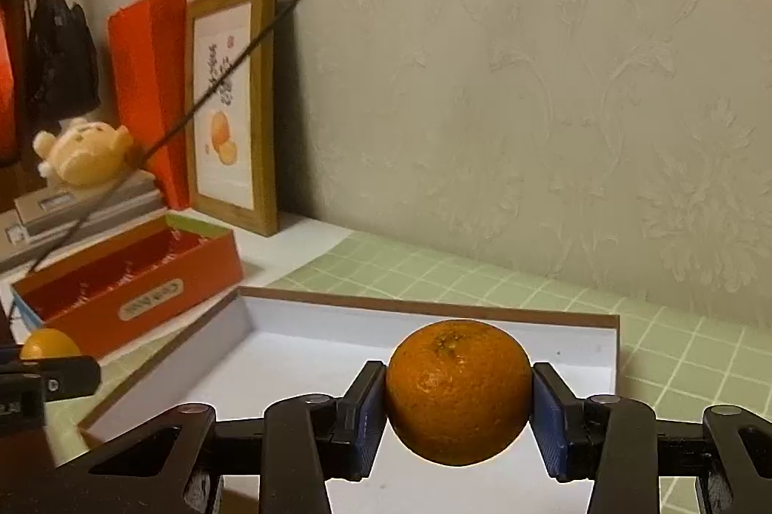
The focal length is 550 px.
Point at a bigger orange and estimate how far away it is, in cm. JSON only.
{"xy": [457, 379], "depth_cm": 11.9}
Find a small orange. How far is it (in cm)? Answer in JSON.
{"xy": [46, 343], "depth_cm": 20.2}
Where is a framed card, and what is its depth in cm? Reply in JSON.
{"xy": [231, 132], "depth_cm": 71.0}
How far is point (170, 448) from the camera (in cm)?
7.8
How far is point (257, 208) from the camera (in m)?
0.69
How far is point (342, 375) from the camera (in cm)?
40.5
